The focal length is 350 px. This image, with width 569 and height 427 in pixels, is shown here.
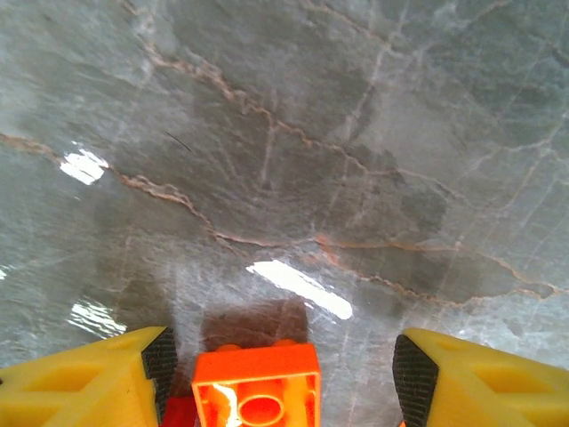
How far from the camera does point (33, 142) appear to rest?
0.071 metres

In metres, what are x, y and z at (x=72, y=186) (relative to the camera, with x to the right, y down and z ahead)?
(-0.045, -0.006, 0.076)

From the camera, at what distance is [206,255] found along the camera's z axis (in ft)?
0.281

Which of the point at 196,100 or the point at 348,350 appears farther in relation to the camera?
the point at 348,350

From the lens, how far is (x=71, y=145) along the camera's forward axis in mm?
72

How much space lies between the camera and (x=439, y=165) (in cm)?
8.1

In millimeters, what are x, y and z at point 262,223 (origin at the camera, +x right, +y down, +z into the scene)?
(-4, 2, 83)

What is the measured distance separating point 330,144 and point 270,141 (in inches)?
0.51

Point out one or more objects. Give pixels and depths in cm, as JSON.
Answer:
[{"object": "orange brick", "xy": [257, 389], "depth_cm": 8.8}]

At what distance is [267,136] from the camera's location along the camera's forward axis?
0.245ft

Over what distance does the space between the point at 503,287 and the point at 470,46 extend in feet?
0.217

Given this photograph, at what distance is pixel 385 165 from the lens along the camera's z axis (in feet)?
0.261

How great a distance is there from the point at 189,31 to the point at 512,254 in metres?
0.096

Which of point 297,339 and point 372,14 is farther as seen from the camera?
point 297,339

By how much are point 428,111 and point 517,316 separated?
0.071 m

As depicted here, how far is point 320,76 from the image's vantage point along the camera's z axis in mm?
70

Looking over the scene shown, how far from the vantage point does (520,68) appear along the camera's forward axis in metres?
0.073
